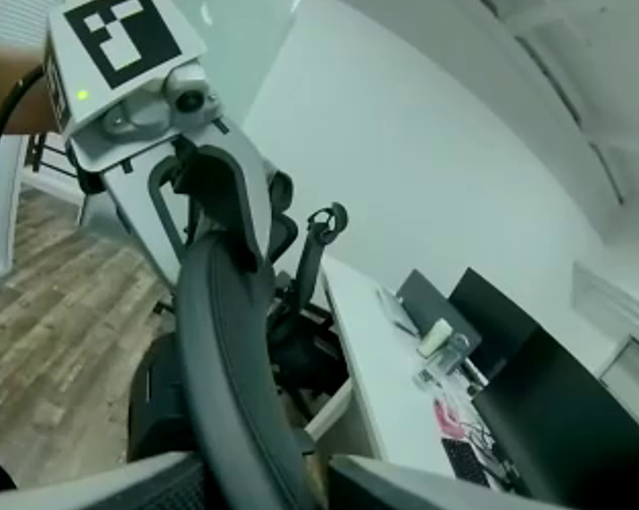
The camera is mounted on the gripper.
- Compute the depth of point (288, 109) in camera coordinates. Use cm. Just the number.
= 241.2
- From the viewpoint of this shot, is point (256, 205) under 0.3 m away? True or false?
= True
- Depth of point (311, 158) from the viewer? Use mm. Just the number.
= 2576
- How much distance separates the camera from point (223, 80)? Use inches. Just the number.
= 85.6
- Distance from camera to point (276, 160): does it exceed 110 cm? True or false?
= True
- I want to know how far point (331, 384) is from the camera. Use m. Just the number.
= 1.406
